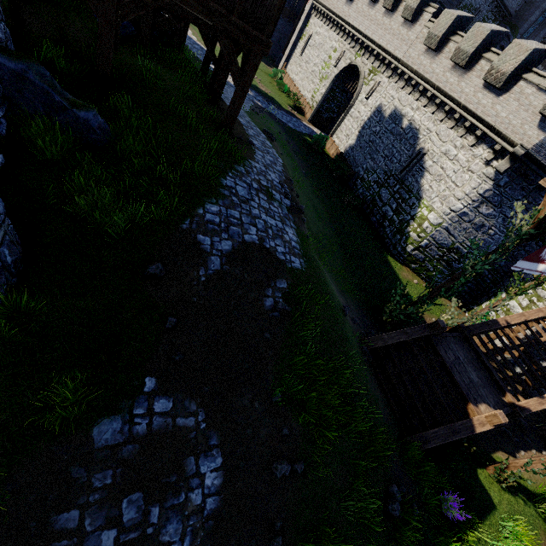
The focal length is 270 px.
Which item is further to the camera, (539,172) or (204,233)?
(539,172)

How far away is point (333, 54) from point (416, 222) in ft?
70.5

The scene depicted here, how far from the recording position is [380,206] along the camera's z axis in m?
20.5

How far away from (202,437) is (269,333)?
7.74 ft

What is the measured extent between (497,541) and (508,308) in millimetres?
13380

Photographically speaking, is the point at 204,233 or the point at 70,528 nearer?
the point at 70,528

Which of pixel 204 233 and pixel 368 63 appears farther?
pixel 368 63

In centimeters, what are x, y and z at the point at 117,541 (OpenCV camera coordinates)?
(-227, 391, 398)

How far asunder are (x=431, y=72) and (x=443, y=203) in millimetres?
8949

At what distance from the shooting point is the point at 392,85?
827 inches

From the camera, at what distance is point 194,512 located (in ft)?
14.9

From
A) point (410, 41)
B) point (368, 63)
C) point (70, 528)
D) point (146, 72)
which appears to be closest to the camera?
point (70, 528)

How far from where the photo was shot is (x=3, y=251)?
4023 millimetres

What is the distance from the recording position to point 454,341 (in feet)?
34.6

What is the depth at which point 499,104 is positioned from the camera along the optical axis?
14.4 m

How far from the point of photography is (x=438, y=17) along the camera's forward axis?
18547 mm

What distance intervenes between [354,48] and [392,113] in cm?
985

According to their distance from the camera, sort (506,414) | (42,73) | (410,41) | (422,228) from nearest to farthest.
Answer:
(42,73) → (506,414) → (422,228) → (410,41)

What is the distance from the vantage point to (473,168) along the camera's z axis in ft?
50.9

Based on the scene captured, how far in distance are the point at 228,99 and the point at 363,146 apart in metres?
11.6

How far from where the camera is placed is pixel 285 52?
35656mm

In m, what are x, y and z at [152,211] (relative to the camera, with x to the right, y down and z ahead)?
(-2.70, -1.38, 6.11)

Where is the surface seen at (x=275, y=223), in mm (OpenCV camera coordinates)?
(91, -1527, 8352)
